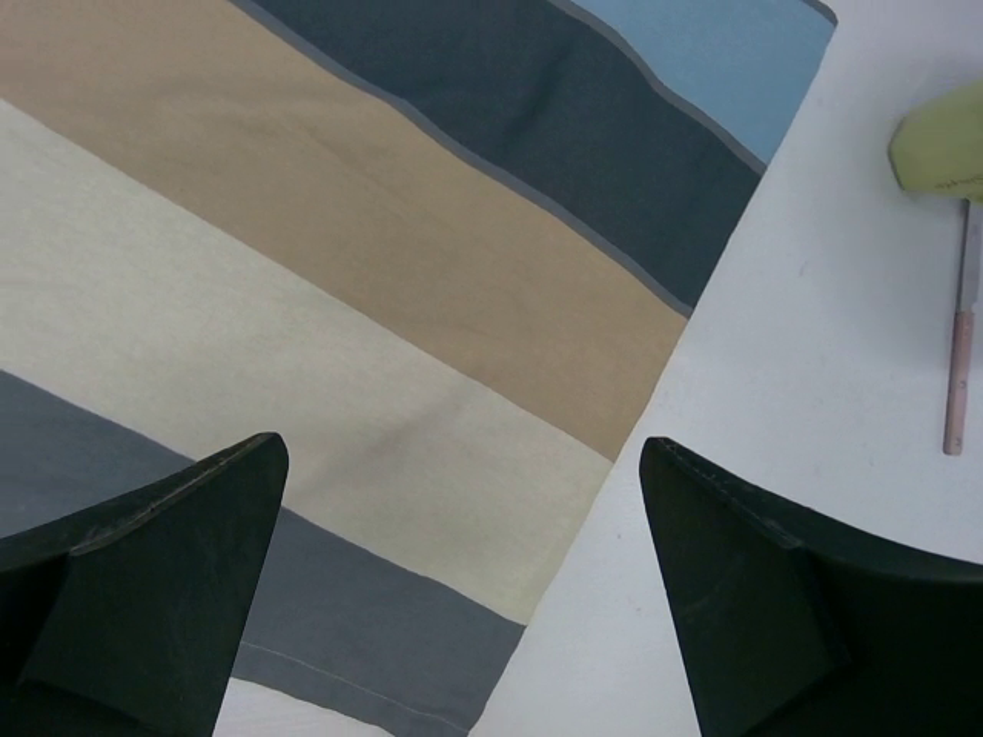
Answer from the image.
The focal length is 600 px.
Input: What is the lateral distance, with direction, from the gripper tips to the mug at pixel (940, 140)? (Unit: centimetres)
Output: right by 30.7 cm
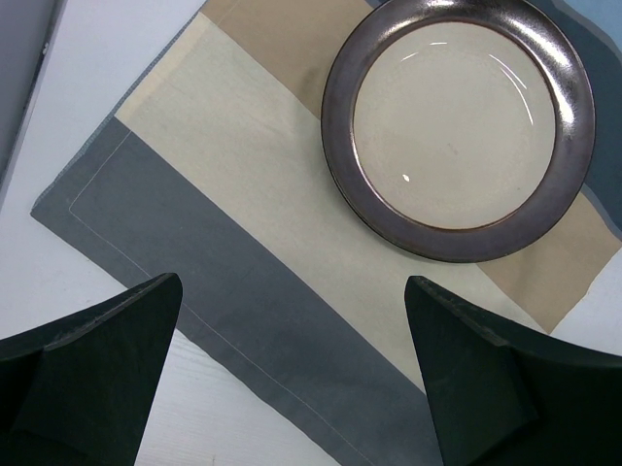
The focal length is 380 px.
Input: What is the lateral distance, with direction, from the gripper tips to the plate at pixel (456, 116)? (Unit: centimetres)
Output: right by 12.9 cm
